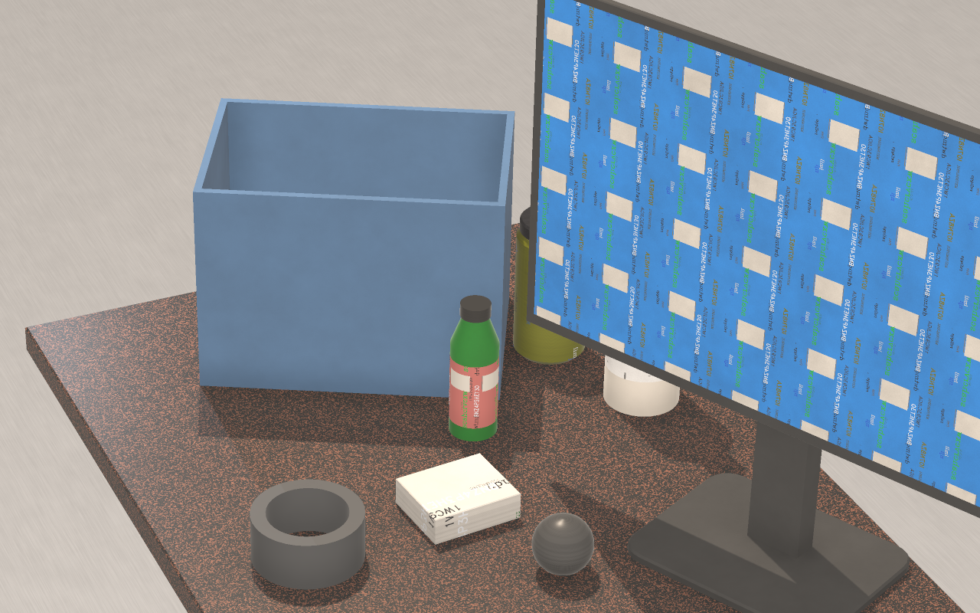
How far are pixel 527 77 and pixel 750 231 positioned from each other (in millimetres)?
2727

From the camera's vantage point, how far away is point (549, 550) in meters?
2.50

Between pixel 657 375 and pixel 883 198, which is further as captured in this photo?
pixel 657 375

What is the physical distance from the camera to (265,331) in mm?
2754

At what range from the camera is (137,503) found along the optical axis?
2.61 meters

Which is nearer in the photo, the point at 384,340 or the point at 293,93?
the point at 384,340

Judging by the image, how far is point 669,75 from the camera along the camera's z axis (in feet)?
7.88

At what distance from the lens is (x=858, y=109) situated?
2286mm

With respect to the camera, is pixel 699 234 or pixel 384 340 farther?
pixel 384 340

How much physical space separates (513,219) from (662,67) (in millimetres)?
2254

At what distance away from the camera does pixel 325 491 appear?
2.56 metres

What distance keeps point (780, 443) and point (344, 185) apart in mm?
614

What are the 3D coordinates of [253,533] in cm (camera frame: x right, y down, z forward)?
(-21.2, 20.4, 251.0)

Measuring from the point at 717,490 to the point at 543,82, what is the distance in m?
0.43

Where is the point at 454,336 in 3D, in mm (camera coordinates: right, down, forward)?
(-34, 29, 2676)

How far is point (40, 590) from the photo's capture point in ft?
12.30

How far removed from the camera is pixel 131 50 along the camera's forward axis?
5168mm
